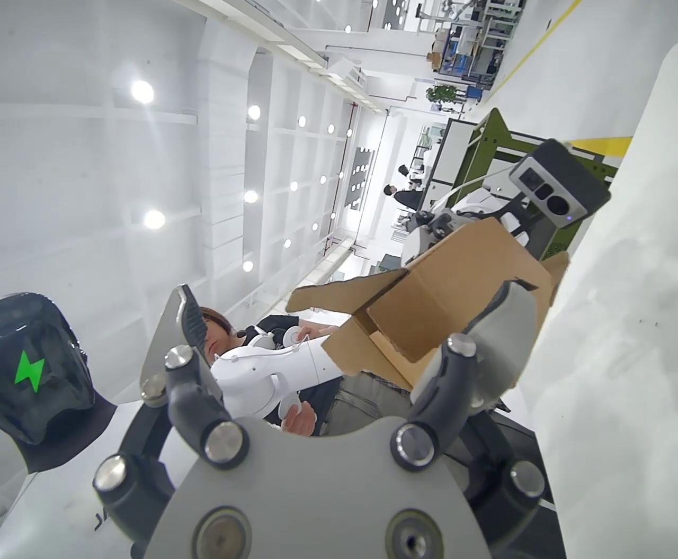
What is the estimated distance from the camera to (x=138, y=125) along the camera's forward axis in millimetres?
3381

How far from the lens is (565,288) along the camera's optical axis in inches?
16.11

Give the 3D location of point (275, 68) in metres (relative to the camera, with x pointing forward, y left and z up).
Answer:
(4.385, 0.985, 3.597)

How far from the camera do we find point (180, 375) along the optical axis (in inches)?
2.85

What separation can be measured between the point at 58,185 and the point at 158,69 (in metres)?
2.056

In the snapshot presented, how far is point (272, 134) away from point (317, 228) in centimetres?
260.9

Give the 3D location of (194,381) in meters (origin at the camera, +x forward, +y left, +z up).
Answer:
(0.072, 0.039, -0.033)

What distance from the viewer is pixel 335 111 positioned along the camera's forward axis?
6032 mm

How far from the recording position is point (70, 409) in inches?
13.80

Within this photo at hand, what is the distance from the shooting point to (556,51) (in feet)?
6.124

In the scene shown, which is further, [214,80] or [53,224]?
[214,80]

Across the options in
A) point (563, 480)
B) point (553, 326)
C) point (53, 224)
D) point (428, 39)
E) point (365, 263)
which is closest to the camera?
point (563, 480)

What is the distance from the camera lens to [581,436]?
11.40 inches

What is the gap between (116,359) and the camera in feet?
12.926

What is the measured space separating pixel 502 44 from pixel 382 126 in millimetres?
3085

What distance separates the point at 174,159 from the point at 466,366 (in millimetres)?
4896

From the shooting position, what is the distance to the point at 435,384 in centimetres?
6.9

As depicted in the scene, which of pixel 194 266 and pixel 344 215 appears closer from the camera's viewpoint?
pixel 194 266

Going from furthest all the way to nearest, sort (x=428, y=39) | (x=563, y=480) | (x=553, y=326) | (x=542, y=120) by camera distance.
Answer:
(x=428, y=39) → (x=542, y=120) → (x=553, y=326) → (x=563, y=480)

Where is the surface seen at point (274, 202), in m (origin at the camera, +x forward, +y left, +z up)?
(5.361, 1.199, 1.394)

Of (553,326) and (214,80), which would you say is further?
(214,80)

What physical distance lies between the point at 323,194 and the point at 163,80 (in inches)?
154.42

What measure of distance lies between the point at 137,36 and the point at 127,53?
0.263 metres
